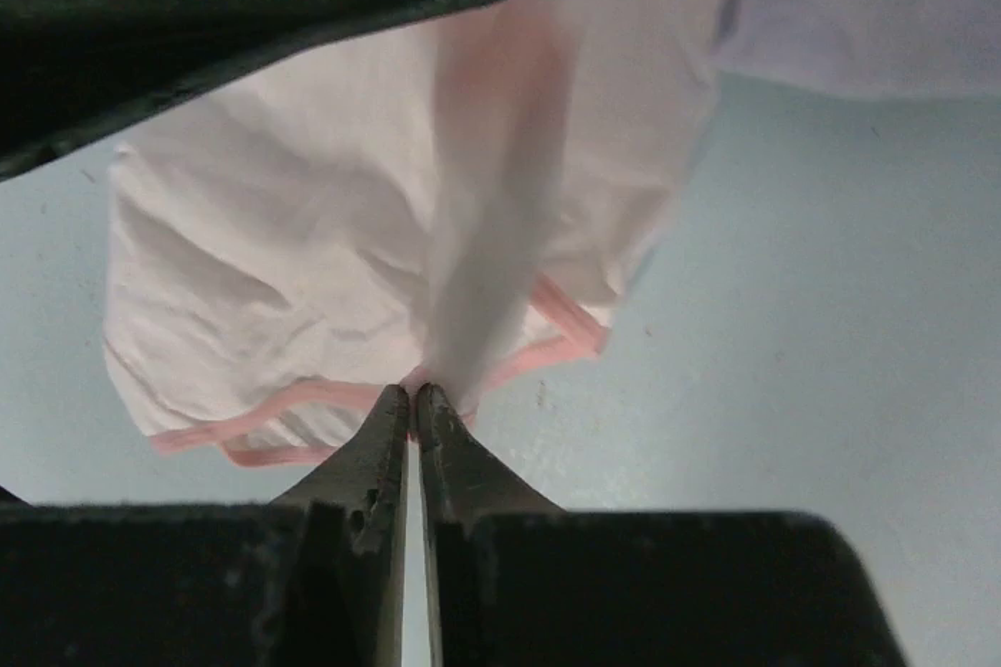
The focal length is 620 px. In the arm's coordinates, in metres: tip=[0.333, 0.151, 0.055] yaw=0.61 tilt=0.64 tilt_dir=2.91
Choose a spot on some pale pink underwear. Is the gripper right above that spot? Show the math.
Pale pink underwear: pixel (578, 344)
Spot straight below the gripper: (465, 344)
Gap right in the image ≈ 0.030 m
Gap up in the image ≈ 0.001 m
Image right, in the arm's axes = (cos(yaw), sin(yaw)) = (cos(0.61), sin(0.61)) = (0.820, 0.573)
Image up, in the arm's axes = (-sin(yaw), cos(yaw)) = (-0.573, 0.820)
Move = gap right × image right + gap up × image up = 0.030 × (0.820, 0.573) + 0.001 × (-0.573, 0.820) = (0.024, 0.018) m
Target = tip + move = (0.333, 0.151) + (0.024, 0.018) = (0.357, 0.169) m
Distance to move = √(0.024² + 0.018²) = 0.030 m
Lined up (within 0.02 m)? 0.030 ≥ 0.02, so no
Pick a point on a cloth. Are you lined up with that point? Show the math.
Cloth: pixel (283, 180)
Spot straight below the gripper: (465, 344)
Gap right in the image ≈ -0.062 m
Gap up in the image ≈ 0.040 m
Image right, in the arm's axes = (cos(yaw), sin(yaw)) = (cos(0.61), sin(0.61)) = (0.820, 0.573)
Image up, in the arm's axes = (-sin(yaw), cos(yaw)) = (-0.573, 0.820)
Move = gap right × image right + gap up × image up = -0.062 × (0.820, 0.573) + 0.040 × (-0.573, 0.820) = (-0.074, -0.003) m
Target = tip + move = (0.333, 0.151) + (-0.074, -0.003) = (0.259, 0.148) m
Distance to move = √((-0.074)² + (-0.003)²) = 0.074 m
Lined up (within 0.02 m)? 0.074 ≥ 0.02, so no
